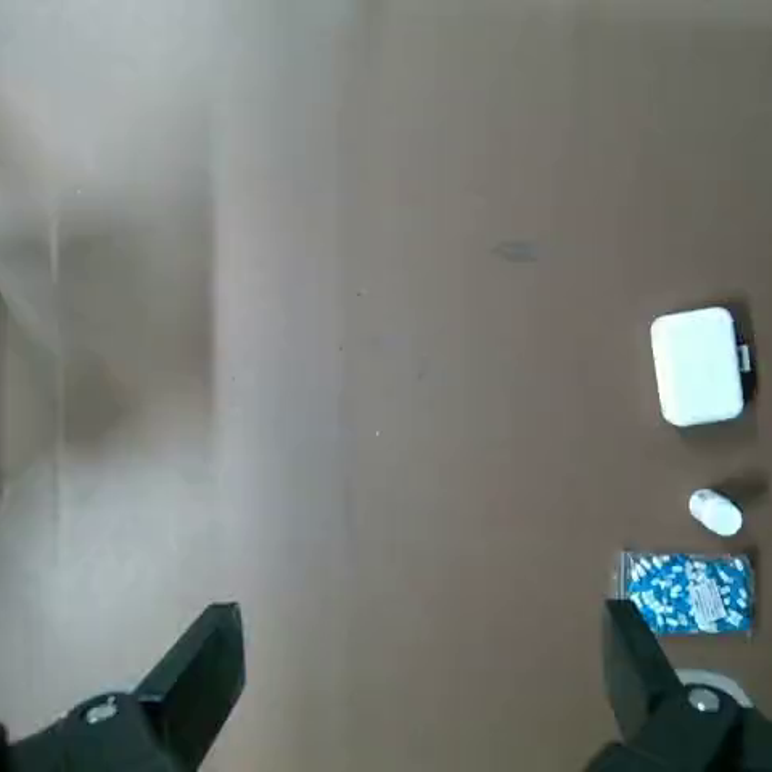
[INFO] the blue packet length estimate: 138 mm
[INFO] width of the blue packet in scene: 82 mm
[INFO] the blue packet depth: 637 mm
